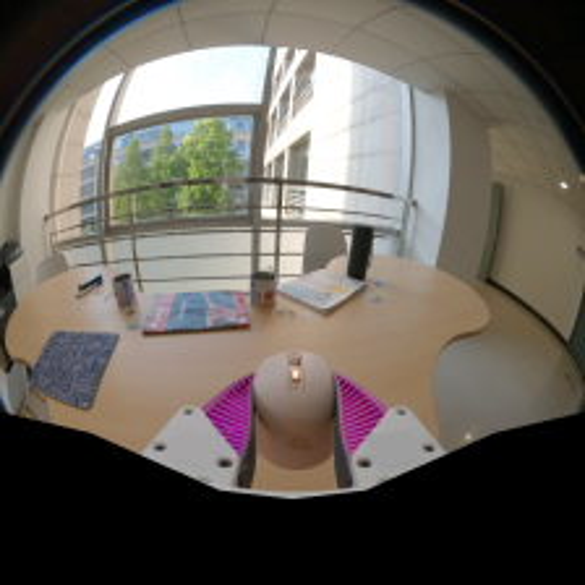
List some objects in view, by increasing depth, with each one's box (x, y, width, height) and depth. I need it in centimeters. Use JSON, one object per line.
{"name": "printed mug", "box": [112, 274, 24, 37], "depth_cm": 53.4}
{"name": "blue and red magazine", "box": [141, 290, 110, 44], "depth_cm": 59.4}
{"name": "printed mug", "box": [251, 277, 23, 29], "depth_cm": 61.2}
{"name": "open paper booklet", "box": [279, 269, 87, 44], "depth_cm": 73.7}
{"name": "black cylindrical speaker", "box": [347, 225, 26, 54], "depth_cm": 82.5}
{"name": "white chair", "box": [303, 225, 44, 49], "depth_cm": 158.1}

